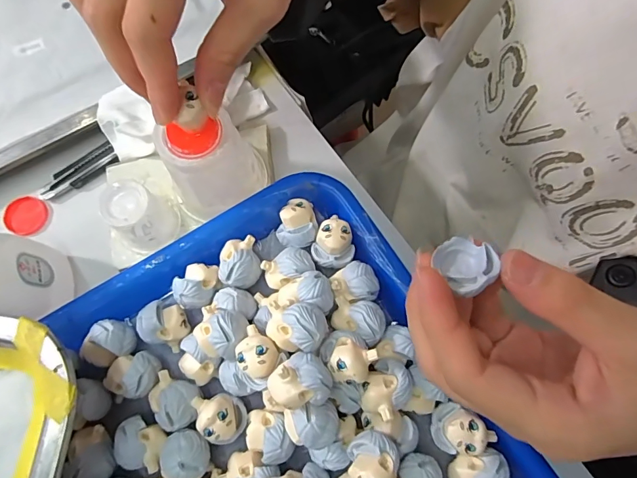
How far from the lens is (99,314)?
22.3cm

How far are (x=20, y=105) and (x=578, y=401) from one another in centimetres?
36.3

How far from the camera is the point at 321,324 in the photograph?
0.628 ft

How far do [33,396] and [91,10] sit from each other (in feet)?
0.56

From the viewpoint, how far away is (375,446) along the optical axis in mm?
184

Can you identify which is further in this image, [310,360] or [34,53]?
[34,53]

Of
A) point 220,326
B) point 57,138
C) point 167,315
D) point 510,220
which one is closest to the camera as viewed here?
point 220,326

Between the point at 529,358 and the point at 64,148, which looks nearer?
the point at 529,358

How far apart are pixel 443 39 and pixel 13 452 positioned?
0.37 meters

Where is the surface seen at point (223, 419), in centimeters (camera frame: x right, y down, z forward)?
(-4.7, 8.9, 20.1)

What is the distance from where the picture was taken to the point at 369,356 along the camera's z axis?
0.628 feet

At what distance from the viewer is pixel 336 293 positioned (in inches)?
8.68

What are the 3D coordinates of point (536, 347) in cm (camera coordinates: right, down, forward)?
(9.3, 4.6, 17.6)

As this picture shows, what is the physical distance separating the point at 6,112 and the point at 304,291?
0.829ft

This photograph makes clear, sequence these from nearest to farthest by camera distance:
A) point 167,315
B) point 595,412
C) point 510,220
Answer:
1. point 595,412
2. point 167,315
3. point 510,220

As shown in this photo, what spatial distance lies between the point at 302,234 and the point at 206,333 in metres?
0.07

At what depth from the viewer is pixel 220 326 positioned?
0.20 m

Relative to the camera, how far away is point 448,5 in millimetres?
290

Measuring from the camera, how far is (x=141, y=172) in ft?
0.87

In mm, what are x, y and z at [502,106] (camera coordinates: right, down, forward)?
(106, -76, 239)

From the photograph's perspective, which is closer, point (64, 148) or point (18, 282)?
point (18, 282)

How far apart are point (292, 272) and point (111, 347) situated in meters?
0.10

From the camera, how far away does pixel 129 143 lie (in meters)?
0.27
